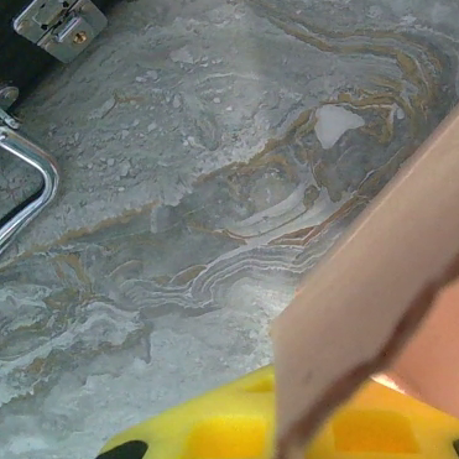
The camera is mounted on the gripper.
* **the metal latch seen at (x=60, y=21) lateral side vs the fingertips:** Left.
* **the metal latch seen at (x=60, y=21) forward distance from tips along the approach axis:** 0.13 m.
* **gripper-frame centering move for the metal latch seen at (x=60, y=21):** Left: 0.09 m, up: 0.06 m.
